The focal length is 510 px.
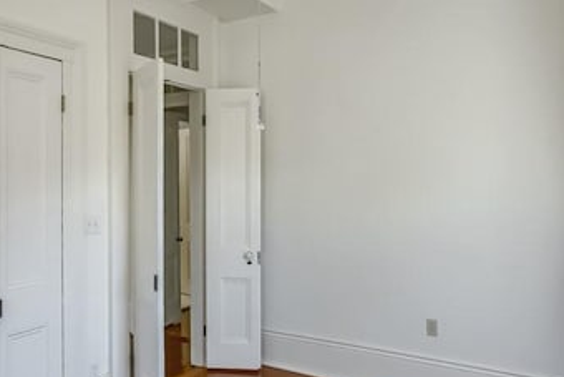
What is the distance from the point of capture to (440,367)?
11.4 ft

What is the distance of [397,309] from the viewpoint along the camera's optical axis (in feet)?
12.0

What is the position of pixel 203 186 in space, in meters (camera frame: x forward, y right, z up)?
(4.12, -0.65, 0.02)

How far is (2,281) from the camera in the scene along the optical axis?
2599mm

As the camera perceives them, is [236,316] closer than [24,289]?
No

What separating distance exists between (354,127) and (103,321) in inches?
85.1

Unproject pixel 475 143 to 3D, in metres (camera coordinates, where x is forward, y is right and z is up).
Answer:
(3.34, 1.24, 0.29)

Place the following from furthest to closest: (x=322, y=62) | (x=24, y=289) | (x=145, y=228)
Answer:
(x=322, y=62) → (x=145, y=228) → (x=24, y=289)

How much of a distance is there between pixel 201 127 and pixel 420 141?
1.72 metres

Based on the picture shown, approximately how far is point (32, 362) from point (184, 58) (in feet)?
7.71

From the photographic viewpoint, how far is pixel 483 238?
131 inches

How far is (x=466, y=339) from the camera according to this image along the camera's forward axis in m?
3.41

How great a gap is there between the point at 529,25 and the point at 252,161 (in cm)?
210

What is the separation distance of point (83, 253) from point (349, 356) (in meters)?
2.03

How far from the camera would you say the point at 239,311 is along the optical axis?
161 inches

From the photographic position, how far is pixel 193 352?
4224 mm

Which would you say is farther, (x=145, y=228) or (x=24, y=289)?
(x=145, y=228)

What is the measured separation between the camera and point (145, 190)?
3.21 metres

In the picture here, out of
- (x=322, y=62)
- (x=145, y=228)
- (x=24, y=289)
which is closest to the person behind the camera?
(x=24, y=289)

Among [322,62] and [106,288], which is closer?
[106,288]

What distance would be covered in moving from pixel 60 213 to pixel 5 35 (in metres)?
1.00

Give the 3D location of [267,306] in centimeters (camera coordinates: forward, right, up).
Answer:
(418, -12, -95)

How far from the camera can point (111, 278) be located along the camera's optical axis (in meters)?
3.25
